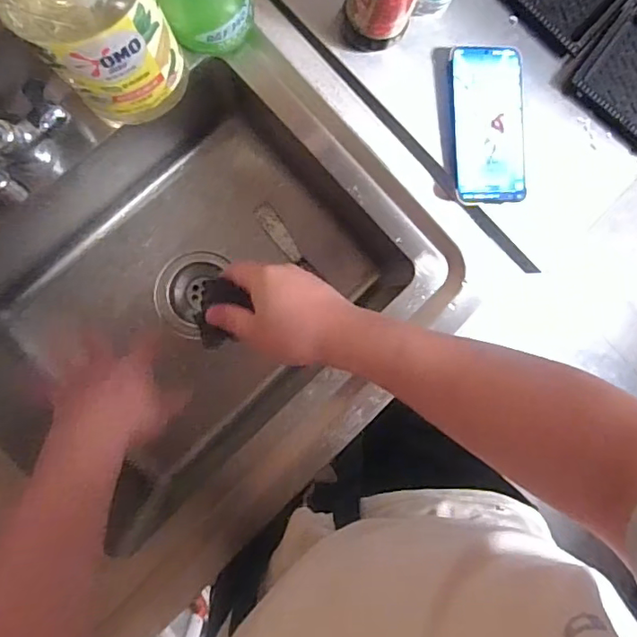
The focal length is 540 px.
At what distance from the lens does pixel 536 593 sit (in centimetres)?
33.1

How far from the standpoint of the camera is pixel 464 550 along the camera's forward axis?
382mm

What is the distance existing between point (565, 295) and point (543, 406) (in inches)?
58.77

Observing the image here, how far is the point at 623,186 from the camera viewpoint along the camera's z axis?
158.2 cm

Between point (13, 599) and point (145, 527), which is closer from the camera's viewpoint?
point (13, 599)

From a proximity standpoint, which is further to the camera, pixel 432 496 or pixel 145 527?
pixel 145 527

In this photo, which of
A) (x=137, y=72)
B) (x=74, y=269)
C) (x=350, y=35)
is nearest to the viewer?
(x=137, y=72)

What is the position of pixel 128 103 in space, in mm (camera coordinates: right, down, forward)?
(-177, -203, 499)

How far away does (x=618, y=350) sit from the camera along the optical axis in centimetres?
166.3

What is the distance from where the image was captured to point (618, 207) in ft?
5.264

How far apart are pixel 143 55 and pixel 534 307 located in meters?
1.527

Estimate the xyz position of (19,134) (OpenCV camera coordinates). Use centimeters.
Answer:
(-27.3, -17.2, 50.1)

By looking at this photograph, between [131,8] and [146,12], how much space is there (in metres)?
0.019

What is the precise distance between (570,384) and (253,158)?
1.889 ft

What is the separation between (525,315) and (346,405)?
4.228ft

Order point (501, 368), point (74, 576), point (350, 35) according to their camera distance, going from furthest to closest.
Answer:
1. point (350, 35)
2. point (74, 576)
3. point (501, 368)

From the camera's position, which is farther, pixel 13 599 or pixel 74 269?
pixel 74 269

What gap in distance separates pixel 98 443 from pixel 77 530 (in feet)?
0.202

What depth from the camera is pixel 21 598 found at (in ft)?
1.235

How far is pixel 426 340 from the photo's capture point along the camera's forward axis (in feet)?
1.292

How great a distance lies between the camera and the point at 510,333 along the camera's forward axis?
1696mm

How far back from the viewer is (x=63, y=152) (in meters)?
0.575

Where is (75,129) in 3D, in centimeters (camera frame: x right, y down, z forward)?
(-25.7, -20.4, 57.6)
